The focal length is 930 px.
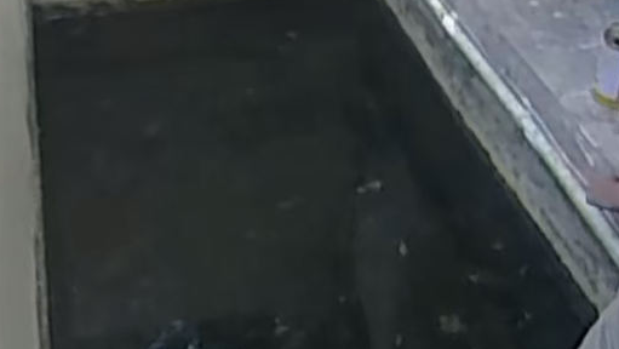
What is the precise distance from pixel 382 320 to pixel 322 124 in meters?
0.701

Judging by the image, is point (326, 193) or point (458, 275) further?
point (326, 193)

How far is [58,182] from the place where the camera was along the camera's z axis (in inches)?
83.73

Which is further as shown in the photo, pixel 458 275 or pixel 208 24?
pixel 208 24

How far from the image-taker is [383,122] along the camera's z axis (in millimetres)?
2379

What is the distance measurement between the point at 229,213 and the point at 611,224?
2.803 feet

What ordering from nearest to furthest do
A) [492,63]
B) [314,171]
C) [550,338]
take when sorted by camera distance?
[550,338], [492,63], [314,171]

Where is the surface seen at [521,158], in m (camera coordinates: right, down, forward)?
(0.463, -0.036, 2.012)

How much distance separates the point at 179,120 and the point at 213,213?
1.218 feet

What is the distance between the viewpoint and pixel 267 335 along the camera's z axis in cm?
177.0

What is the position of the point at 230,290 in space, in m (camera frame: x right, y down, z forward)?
(-0.155, 0.229, 1.875)

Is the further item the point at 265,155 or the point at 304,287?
the point at 265,155

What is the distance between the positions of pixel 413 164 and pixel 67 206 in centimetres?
79.3

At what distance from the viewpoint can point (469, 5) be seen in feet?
6.924

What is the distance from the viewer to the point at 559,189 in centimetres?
185.8

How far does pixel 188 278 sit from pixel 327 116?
68.7 centimetres

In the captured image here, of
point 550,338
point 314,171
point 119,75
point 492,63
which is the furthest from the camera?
point 119,75

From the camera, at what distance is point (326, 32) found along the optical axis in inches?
106.37

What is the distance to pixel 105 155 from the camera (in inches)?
87.28

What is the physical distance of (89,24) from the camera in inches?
102.68

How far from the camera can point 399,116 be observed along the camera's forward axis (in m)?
2.403

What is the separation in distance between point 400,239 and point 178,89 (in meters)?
0.785

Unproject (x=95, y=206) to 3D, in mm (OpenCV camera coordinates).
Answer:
(-459, 69, 2051)
